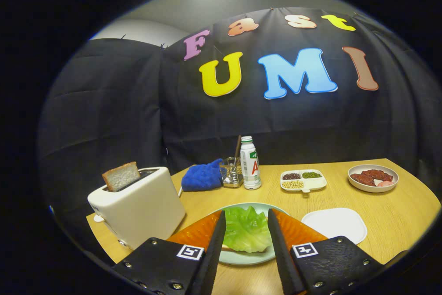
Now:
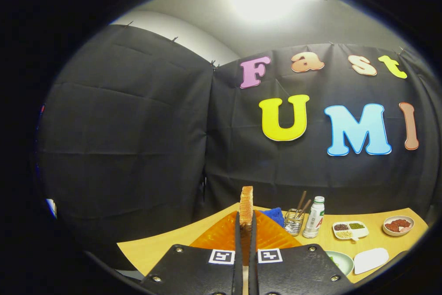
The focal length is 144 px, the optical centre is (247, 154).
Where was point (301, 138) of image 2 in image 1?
[238, 89]
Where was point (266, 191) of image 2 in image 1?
[213, 146]
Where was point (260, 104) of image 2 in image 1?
[199, 69]
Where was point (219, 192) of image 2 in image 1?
[178, 159]
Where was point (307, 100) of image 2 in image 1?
[240, 56]
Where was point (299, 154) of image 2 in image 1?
[237, 105]
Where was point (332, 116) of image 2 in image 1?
[265, 64]
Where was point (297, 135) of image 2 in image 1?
[233, 87]
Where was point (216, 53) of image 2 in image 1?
[171, 38]
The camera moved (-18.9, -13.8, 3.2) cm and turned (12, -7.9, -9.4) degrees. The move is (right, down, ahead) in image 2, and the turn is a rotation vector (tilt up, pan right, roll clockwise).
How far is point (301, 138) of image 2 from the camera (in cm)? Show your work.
Match in image 1: (238, 89)
Lens distortion: too large to triangulate
Estimated depth ≈ 73.6 cm
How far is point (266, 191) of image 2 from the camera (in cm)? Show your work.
Match in image 1: (213, 146)
Lens distortion: too large to triangulate
Estimated depth ≈ 82.3 cm
